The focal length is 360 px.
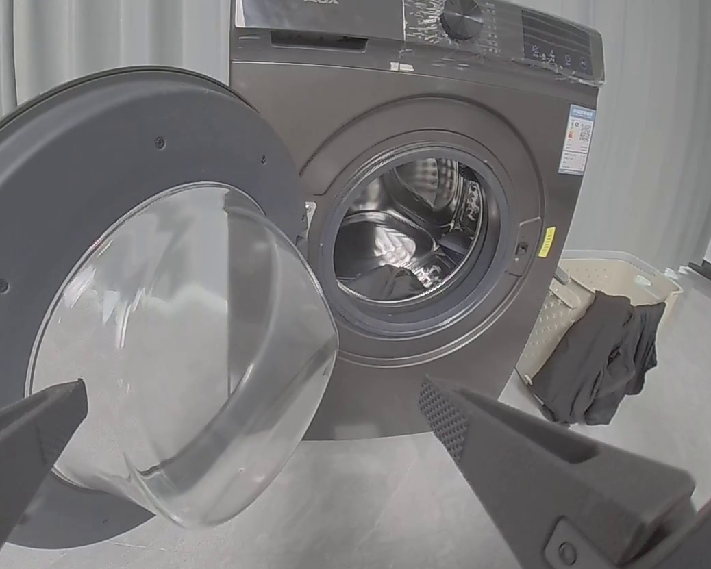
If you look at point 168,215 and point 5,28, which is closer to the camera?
point 168,215

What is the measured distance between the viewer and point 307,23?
34.5 centimetres

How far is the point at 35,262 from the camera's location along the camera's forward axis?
0.136m

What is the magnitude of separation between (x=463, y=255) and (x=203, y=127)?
1.877 ft

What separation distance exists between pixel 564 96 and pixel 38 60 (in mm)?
1195

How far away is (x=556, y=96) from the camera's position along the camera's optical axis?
48.9 centimetres

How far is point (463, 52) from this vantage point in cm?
41.5

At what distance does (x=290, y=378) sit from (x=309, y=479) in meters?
0.484

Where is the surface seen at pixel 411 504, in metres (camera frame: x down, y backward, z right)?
(0.431, -0.681, 0.128)

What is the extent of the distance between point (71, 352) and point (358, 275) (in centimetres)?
63.1

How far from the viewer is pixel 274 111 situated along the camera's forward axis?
400 mm

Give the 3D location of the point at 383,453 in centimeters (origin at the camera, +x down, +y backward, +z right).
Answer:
(36.5, -77.6, 7.4)

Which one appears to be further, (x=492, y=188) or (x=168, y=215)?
(x=492, y=188)

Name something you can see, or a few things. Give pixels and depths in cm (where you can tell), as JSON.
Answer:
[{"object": "cream laundry basket", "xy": [655, 279]}, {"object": "grey washing machine", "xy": [410, 77], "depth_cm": 41.9}, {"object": "dark garment", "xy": [401, 283], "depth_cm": 74.7}]

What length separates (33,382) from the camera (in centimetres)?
15.6

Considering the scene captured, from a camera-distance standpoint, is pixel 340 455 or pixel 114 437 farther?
pixel 340 455

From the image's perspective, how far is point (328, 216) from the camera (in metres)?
0.498

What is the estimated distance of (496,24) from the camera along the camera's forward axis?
16.17 inches
